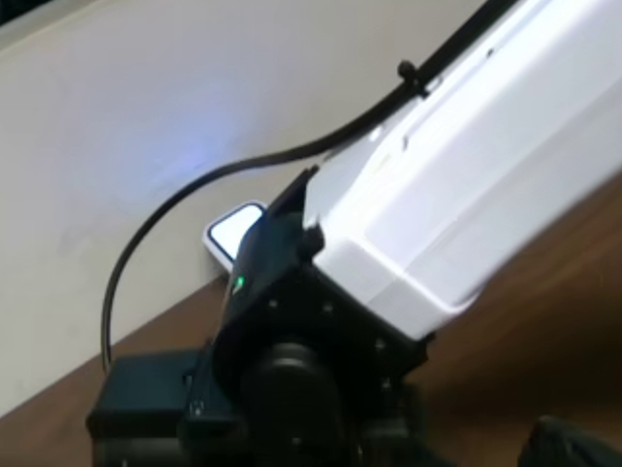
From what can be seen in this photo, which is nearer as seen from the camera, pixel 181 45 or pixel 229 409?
pixel 229 409

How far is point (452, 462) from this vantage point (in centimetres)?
45.6

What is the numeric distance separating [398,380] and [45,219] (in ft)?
1.773

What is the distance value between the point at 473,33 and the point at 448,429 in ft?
1.177

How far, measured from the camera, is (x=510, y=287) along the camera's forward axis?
60.1 centimetres

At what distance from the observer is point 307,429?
21.3 centimetres

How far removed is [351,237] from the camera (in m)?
0.202

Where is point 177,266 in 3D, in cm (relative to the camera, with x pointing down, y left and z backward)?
(4.0, 16.3, -75.0)

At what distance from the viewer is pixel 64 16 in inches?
24.09

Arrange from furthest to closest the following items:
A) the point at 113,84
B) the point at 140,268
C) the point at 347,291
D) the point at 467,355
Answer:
the point at 140,268 → the point at 113,84 → the point at 467,355 → the point at 347,291

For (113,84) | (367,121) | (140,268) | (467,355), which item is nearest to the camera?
(367,121)

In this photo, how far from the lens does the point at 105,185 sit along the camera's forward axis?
26.62 inches

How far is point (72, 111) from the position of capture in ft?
2.088

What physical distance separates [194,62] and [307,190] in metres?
0.501

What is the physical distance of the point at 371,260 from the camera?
20.4cm

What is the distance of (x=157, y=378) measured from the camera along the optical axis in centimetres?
26.6

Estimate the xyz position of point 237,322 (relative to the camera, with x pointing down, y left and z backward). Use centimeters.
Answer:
(3.0, 2.5, -20.9)

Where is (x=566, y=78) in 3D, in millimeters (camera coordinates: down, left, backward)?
(-42, -68, -182)

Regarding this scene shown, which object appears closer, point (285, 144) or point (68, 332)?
point (68, 332)

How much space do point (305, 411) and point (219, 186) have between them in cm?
56.3

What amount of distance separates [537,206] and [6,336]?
63.2 centimetres

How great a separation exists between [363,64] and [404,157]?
636 millimetres

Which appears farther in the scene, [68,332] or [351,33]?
[351,33]
